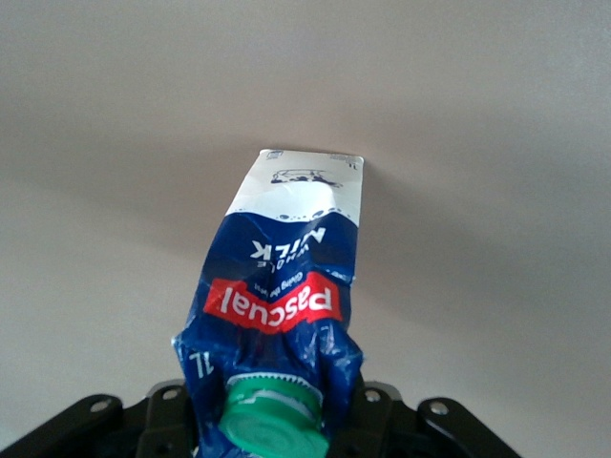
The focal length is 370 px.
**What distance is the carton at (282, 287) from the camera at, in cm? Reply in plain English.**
The depth is 13.0 cm.

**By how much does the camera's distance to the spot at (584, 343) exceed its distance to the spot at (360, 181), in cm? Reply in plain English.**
Roughly 9.6 cm farther from the camera.

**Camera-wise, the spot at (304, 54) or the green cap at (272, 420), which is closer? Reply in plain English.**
That would be the green cap at (272, 420).

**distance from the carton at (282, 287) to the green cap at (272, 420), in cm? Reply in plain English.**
4.4 cm

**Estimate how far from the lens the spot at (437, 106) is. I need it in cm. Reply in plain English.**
23.8 cm or so.

